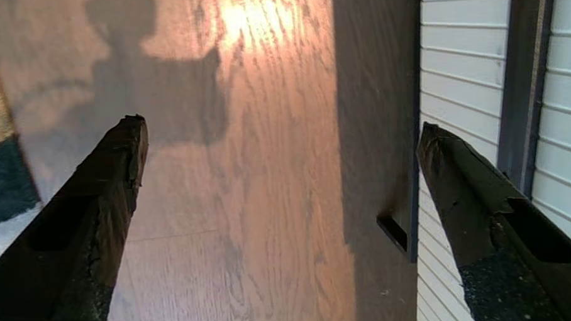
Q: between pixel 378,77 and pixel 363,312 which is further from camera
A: Pixel 363,312.
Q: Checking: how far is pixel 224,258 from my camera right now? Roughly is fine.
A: 57 cm.
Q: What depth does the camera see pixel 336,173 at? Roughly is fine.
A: 56 cm.
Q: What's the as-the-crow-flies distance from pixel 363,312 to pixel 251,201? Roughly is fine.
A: 27 cm.
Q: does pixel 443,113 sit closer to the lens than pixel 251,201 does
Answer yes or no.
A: Yes.
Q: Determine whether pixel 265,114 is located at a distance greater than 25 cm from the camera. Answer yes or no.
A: Yes.
